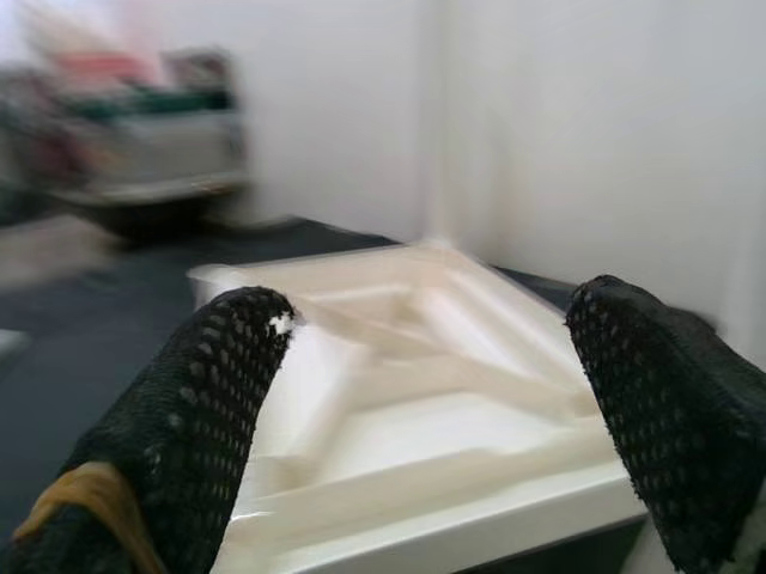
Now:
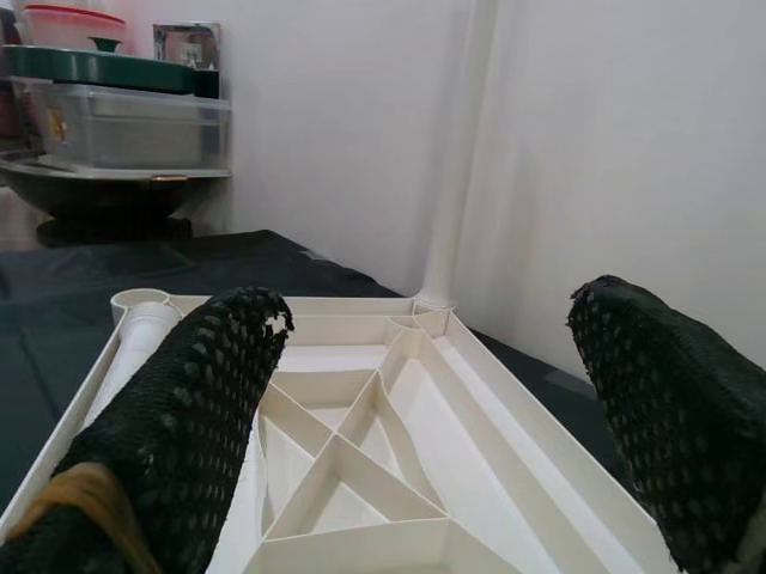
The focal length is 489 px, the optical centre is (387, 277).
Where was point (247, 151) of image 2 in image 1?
[263, 150]
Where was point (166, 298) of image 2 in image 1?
[231, 268]
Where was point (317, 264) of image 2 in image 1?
[338, 233]
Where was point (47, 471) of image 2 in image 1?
hidden
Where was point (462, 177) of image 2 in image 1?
[445, 137]
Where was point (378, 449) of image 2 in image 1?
[408, 336]
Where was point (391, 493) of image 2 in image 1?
[419, 352]
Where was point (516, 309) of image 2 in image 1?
[506, 237]
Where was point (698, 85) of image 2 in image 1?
[613, 34]
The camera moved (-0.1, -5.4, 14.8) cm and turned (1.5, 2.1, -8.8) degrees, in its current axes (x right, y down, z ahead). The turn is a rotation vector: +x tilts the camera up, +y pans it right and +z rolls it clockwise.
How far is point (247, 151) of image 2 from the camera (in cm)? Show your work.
Match in image 1: (263, 150)
Lens distortion: small
With the camera's turn undone = (263, 150) rotated by (-1.5, -2.1, 8.8) degrees = (265, 144)
Disparity in x = 265 - 247 = 18 px
Pixels from centre = 265 - 387 = -122 px
Depth = (focal length · move right - pixels from centre · move ahead) / disparity = (489 · (-0.1) - (-122) · 14.8) / 18 = (-48.9 - (-1805.6)) / 18 = 1756.7 / 18 = 97.6 cm
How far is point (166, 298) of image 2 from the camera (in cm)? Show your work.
Match in image 1: (231, 268)
Lens distortion: small
With the camera's turn undone = (231, 268) rotated by (-1.5, -2.1, 8.8) degrees = (213, 255)
Disparity in x = 213 - 166 = 47 px
Pixels from centre = 213 - 387 = -174 px
Depth = (focal length · move right - pixels from centre · move ahead) / disparity = (489 · (-0.1) - (-174) · 14.8) / 47 = (-48.9 - (-2575.2)) / 47 = 2526.3 / 47 = 53.8 cm
